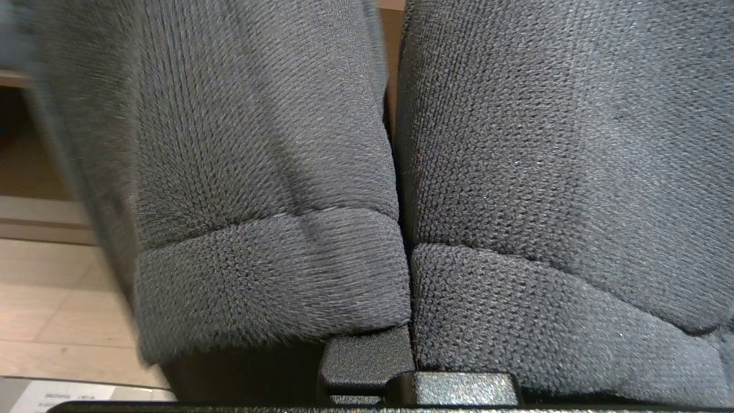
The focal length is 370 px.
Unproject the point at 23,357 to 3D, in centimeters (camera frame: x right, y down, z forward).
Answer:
(-65.9, 28.7, 69.8)

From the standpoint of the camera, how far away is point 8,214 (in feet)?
2.81

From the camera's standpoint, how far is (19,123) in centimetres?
110.1

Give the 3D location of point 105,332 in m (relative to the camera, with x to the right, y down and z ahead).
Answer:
(-0.542, 0.257, 0.751)

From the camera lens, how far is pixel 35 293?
0.80 meters

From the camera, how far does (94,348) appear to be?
0.72m

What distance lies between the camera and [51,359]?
2.295ft

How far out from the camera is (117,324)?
0.77 m

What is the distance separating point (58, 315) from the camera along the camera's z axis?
30.21 inches

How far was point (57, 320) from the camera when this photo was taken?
0.76m

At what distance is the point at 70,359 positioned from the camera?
27.68 inches
